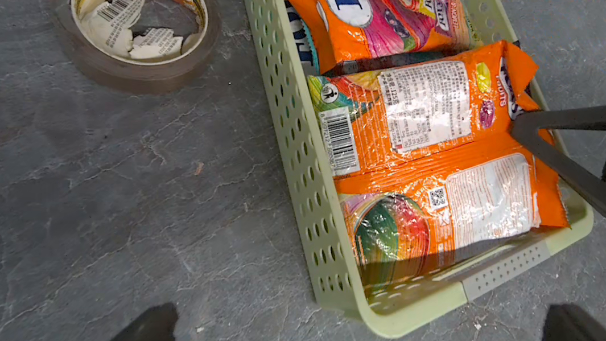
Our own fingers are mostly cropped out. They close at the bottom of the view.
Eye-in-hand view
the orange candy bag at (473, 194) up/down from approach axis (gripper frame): 0.069 m down
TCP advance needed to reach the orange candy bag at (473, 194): 0.139 m
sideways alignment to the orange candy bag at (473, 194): 0.077 m right
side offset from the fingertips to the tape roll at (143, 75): 0.135 m left
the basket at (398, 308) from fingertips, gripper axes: 0.022 m right, 0.086 m down, 0.073 m forward
